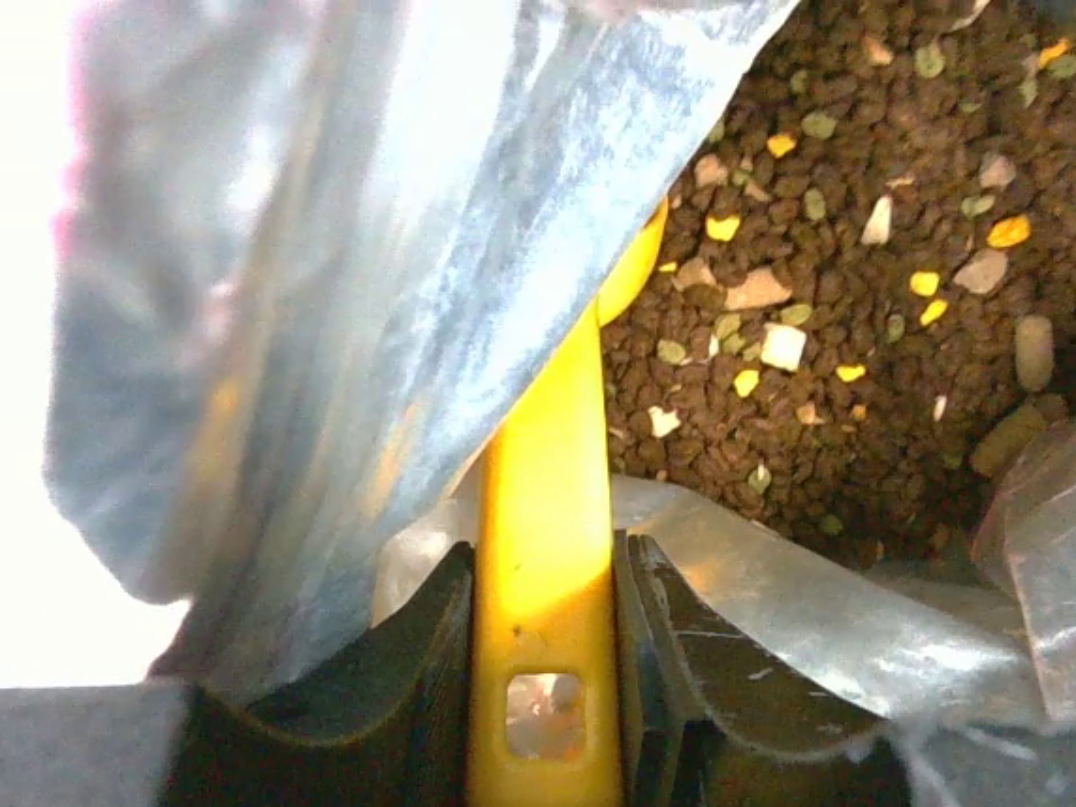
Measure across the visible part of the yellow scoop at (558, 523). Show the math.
True size ~ 2.1 cm
Opposite edges: (481, 518), (612, 528)
Apparent size = sqrt((612 - 481)**2 + (528 - 518)**2) = 131 px
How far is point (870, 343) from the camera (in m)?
0.220
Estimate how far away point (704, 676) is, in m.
0.088
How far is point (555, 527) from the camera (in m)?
0.127
